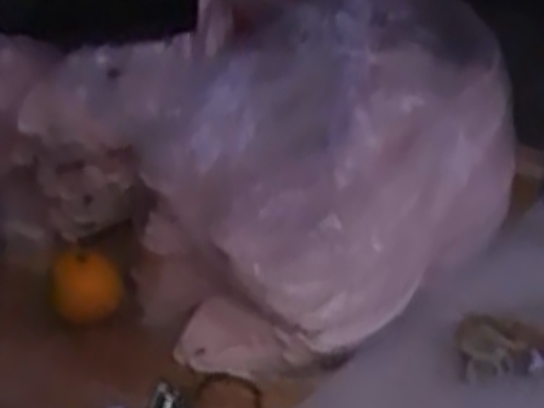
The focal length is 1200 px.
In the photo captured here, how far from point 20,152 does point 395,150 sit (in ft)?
0.89

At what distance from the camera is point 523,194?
0.94m

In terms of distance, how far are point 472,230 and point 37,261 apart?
1.031ft

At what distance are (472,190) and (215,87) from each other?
0.19m

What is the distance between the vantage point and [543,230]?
2.914 ft

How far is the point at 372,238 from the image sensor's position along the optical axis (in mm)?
710

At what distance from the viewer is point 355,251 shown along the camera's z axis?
70.7cm

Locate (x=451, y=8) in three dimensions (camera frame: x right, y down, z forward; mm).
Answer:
(131, -143, 872)

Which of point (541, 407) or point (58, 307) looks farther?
point (58, 307)

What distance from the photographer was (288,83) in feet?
2.70

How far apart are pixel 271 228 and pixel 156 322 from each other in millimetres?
164

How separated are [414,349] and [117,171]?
0.792 feet

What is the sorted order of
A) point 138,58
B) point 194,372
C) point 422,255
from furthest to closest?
point 138,58, point 194,372, point 422,255

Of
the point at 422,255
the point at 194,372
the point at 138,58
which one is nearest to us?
the point at 422,255

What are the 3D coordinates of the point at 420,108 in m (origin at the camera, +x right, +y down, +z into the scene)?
(0.098, -0.063, 0.791)

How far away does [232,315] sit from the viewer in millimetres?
776

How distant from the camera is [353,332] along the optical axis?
0.72 meters

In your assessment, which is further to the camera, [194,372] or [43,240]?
[43,240]

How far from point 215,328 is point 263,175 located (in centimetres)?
11.3

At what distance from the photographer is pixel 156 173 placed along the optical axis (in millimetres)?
774

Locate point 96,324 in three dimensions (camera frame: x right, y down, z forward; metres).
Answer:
(-0.115, 0.079, 0.802)

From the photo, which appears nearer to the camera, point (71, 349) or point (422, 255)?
point (422, 255)

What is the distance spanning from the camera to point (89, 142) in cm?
84.2
